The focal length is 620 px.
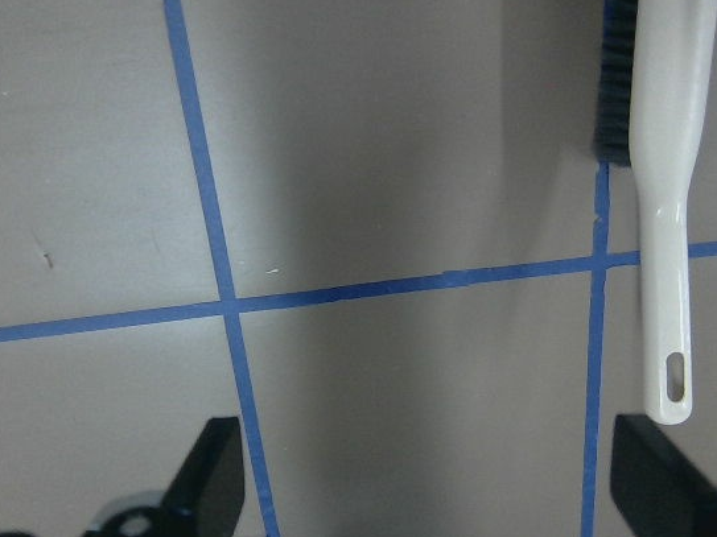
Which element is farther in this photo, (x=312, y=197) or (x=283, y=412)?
(x=283, y=412)

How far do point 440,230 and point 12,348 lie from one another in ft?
0.923

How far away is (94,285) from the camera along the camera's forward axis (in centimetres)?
38.7

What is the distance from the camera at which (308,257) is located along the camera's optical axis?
0.386 meters

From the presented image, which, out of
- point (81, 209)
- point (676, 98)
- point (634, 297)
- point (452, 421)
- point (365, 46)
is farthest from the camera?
point (452, 421)

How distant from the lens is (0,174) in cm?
36.2

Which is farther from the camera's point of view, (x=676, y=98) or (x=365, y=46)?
(x=365, y=46)

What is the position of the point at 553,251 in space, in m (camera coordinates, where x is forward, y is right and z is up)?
(0.389, 0.124, 0.011)

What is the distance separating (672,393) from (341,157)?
0.228 meters

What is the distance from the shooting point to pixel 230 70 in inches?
13.65

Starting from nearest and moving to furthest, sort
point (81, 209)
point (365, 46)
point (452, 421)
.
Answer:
point (365, 46) < point (81, 209) < point (452, 421)

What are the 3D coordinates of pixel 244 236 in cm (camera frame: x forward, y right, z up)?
(37.9, -6.9, 1.9)

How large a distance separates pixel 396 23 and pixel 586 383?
0.269 meters

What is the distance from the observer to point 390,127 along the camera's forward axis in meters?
0.360

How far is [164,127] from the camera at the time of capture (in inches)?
14.00

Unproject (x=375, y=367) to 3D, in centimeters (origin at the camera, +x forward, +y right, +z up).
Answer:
(41.3, 1.2, -6.6)

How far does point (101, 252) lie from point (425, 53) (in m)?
0.225

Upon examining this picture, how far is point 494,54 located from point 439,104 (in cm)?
4.1

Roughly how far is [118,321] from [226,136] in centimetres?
13.8

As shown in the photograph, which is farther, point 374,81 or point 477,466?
point 477,466

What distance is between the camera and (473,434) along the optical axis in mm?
435

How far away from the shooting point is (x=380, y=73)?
0.350 metres

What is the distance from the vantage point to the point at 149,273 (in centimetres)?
38.5
